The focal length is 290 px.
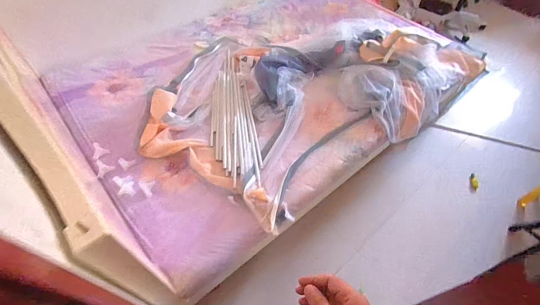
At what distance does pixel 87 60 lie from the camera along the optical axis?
1.497 metres

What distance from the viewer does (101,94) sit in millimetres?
1411

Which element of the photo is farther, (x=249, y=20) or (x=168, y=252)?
(x=249, y=20)

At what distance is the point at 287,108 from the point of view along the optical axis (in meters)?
1.299

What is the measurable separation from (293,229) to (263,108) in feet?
1.956

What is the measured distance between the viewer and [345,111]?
135.0 centimetres

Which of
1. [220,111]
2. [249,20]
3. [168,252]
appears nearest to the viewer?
[168,252]

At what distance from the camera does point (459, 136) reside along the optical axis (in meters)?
2.035

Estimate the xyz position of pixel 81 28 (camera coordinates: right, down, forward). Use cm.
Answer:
(-92.4, -61.0, 145.4)

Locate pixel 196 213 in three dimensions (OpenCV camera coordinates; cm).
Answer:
(-25.8, 21.5, 101.0)

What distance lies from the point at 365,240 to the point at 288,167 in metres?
0.614

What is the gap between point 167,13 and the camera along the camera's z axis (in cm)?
168.4

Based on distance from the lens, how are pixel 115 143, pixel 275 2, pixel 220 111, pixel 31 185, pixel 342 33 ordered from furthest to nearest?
pixel 275 2 → pixel 342 33 → pixel 220 111 → pixel 115 143 → pixel 31 185

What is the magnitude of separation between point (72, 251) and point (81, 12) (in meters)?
1.409

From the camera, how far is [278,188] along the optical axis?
105.3cm

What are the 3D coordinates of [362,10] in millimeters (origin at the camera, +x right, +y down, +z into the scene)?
(660, -1014, 2039)

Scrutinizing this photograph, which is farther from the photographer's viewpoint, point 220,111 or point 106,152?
point 220,111

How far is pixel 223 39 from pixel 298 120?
79.8 centimetres

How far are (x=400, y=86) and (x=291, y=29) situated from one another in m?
0.815

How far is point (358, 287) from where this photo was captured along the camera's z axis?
1295 millimetres

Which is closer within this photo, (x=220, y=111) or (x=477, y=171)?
(x=220, y=111)

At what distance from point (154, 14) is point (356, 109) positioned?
122.9cm

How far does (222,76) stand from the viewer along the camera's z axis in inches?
57.76
